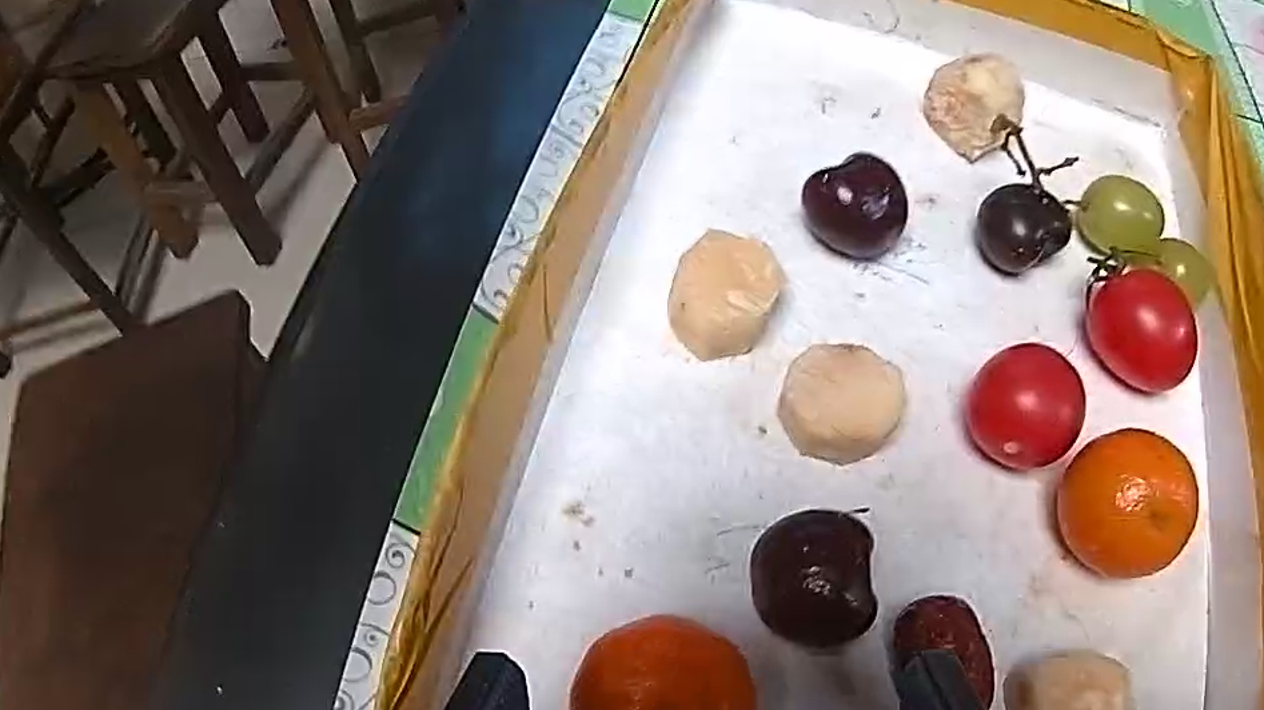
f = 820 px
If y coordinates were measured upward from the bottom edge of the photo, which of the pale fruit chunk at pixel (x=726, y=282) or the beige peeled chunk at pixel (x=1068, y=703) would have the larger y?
The pale fruit chunk.
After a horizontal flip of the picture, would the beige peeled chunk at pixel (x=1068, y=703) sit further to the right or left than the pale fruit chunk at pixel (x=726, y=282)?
Left.
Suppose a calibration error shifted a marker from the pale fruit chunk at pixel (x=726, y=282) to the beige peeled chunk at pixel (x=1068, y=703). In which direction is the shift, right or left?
Right.
